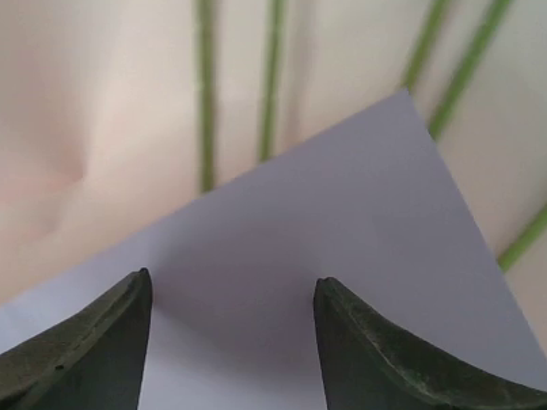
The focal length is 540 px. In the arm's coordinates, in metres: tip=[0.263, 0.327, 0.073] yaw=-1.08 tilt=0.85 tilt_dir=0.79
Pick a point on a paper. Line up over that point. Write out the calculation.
Paper: at (363, 207)
Going straight down, the gripper lands at: (242, 281)
Gap right in the picture: about 0.034 m
Gap up in the picture: about 0.023 m
Picture right, in the arm's axes = (cos(yaw), sin(yaw)) = (cos(-1.08), sin(-1.08)) = (0.471, -0.882)
Picture up, in the arm's axes = (-sin(yaw), cos(yaw)) = (0.882, 0.471)
Move = gap right * picture right + gap up * picture up = 0.034 * (0.471, -0.882) + 0.023 * (0.882, 0.471) = (0.036, -0.019) m
Goal = tip + move = (0.263, 0.327) + (0.036, -0.019) = (0.299, 0.308) m
Distance to move = sqrt(0.036^2 + (-0.019)^2) = 0.041 m
Lined up already (within 0.02 m)? 0.041 >= 0.02, so no
